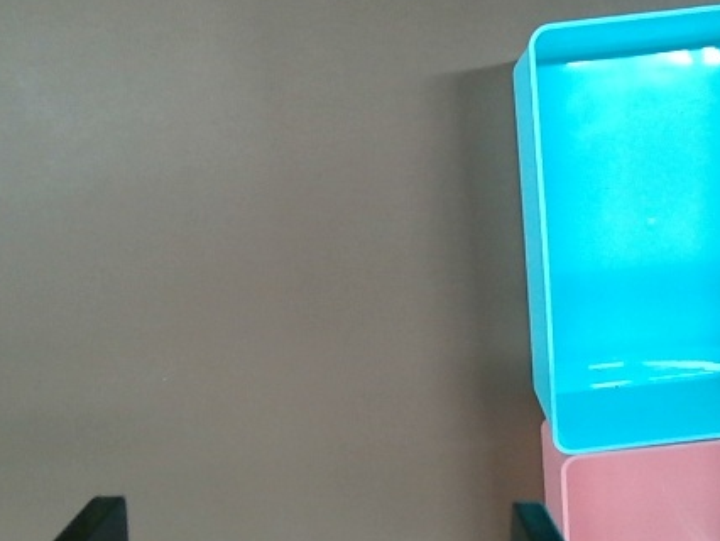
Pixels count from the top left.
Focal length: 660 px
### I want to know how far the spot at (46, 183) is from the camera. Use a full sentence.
The estimated depth of the spot at (46, 183) from the camera is 0.573 metres.

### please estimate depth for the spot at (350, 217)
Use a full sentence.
The depth of the spot at (350, 217) is 0.573 metres.

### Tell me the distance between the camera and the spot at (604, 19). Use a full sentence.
Measured from the camera, the spot at (604, 19) is 0.454 metres away.

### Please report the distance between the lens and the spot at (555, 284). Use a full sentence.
In this image, the depth of the spot at (555, 284) is roughly 0.580 metres.

